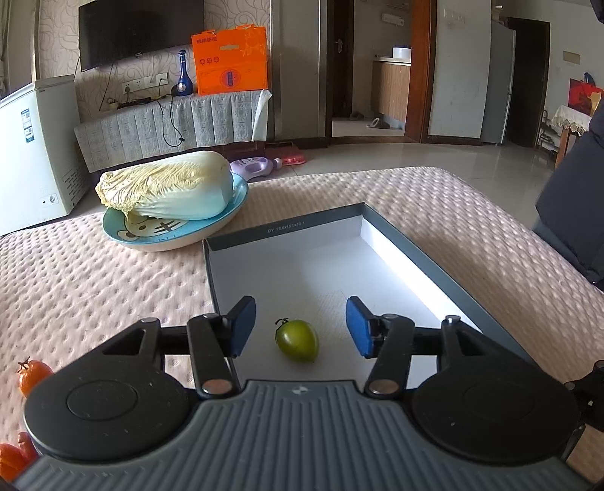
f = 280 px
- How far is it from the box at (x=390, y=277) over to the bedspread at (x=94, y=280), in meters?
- ~0.324 m.
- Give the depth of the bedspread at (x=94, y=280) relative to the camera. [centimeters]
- ~25.7 cm.
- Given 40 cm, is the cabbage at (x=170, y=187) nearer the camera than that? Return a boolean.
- True
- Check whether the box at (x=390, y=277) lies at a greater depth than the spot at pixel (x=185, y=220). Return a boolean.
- False
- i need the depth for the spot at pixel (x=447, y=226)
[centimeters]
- ~34.3 cm.
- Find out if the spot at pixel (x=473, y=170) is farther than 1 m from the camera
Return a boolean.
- True
